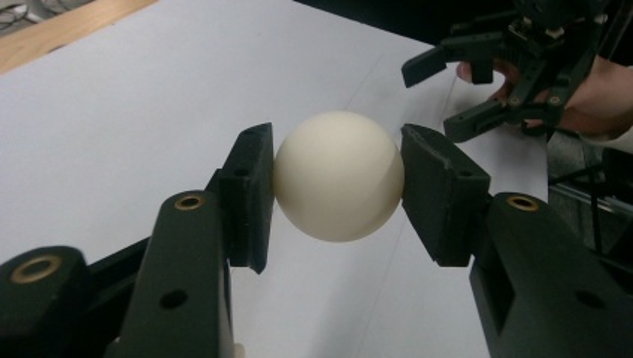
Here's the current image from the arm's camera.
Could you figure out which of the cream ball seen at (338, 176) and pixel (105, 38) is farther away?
pixel (105, 38)
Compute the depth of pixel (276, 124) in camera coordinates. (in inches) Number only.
12.0
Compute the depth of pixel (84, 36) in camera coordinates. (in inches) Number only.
15.8
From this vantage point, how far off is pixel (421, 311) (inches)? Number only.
8.2
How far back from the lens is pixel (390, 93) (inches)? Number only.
14.1
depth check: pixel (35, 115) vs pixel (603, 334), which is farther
pixel (35, 115)
